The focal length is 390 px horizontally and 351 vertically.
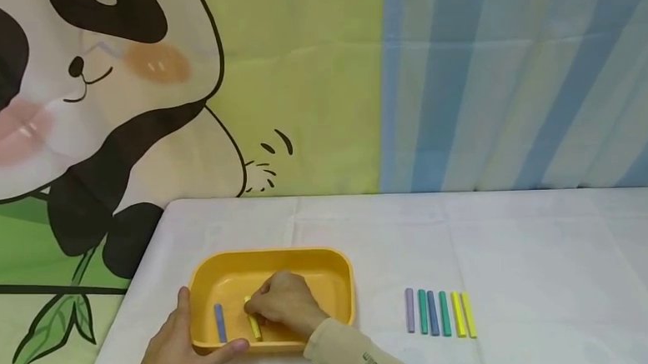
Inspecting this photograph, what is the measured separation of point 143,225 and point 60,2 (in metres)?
0.411

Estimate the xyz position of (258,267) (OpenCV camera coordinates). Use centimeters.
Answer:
(-10.6, 15.2, 62.3)

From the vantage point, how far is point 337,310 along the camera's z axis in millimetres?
600

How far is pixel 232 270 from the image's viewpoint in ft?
2.038

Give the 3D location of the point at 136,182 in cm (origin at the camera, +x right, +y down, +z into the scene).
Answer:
(-34.4, 0.1, 71.4)

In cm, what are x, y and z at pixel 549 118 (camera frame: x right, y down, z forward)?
(34.8, -10.9, 60.9)

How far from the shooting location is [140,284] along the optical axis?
2.182ft

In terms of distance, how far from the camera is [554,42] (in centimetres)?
49.9

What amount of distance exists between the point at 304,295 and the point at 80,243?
1.100ft

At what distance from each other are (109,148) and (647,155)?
89.5cm

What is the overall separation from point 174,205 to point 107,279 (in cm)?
22.6

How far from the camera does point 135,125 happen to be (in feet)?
2.047

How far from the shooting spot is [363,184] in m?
0.754

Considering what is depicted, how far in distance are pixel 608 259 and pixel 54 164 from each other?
0.833m

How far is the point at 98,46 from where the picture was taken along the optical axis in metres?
0.553

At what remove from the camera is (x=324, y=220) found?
73.8 centimetres

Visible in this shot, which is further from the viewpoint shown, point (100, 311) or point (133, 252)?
point (133, 252)

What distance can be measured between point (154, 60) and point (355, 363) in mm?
518

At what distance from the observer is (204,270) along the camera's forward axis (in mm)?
615
